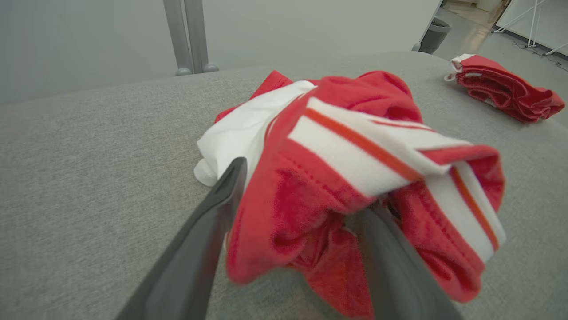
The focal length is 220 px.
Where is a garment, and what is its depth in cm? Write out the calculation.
Pixel: (474, 68)
Opposite edges: (495, 107), (512, 73)
Apparent size = sqrt((512 - 495)**2 + (107 - 73)**2) = 38 px
Physical size ~ 5.3 cm
Distance from the camera = focal length * physical size / apparent size = 220 * 5.3 / 38 = 30.7 cm
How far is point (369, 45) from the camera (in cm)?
80.9
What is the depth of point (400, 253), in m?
0.06
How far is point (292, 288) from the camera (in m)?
0.12
